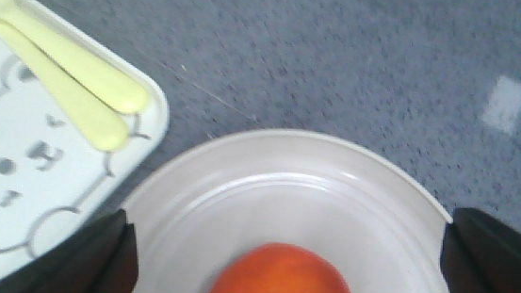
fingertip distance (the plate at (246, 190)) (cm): 13.2
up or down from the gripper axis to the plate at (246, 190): down
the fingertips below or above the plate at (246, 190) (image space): below
